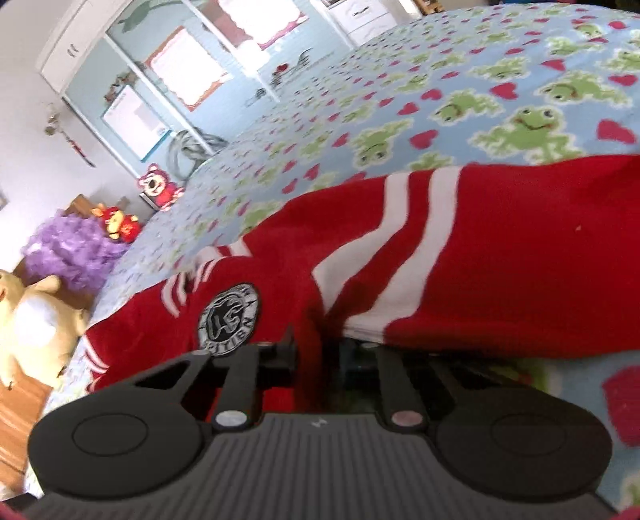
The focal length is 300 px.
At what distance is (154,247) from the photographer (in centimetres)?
83.4

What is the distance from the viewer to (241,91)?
191.9cm

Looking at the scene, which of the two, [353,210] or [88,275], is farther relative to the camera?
[88,275]

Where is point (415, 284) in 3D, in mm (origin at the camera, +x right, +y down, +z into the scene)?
(44, 11, 136)

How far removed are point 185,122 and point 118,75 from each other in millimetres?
793

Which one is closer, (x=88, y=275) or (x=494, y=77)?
(x=494, y=77)

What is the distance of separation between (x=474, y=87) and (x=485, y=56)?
11.9 cm

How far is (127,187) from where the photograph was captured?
2122 mm

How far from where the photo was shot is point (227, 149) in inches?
48.32

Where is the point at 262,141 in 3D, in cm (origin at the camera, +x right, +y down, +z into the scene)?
(-16.8, -32.9, 76.9)

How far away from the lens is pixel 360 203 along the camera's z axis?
21.5 cm

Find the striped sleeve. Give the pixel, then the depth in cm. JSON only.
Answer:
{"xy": [500, 256], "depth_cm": 11.5}

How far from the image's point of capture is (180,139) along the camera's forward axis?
2.08 metres

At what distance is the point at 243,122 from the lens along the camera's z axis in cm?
208.6

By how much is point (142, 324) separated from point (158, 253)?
17.61 inches

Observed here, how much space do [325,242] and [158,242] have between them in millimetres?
835

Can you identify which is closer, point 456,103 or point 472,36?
point 456,103

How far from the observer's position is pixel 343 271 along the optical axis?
0.16 meters
